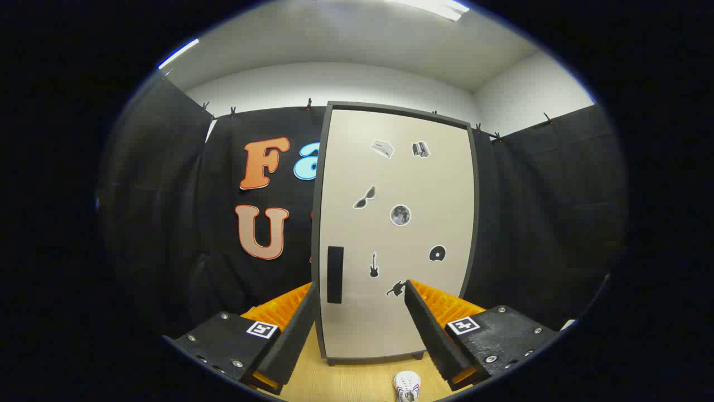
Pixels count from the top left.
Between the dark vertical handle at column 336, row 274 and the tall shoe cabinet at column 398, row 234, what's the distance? approx. 14.4cm
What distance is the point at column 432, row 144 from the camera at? approx. 35.2cm
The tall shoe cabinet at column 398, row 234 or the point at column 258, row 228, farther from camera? the point at column 258, row 228
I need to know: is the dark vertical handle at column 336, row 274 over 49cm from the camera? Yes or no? no
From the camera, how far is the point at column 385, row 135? approx. 34.5cm
